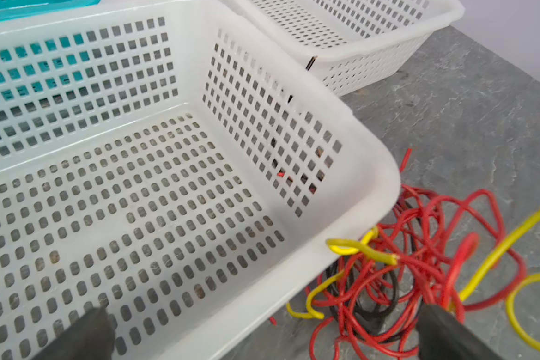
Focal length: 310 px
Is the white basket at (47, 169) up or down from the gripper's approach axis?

Move down.

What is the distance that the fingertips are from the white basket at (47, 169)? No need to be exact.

Around 26 centimetres to the white basket at (47, 169).

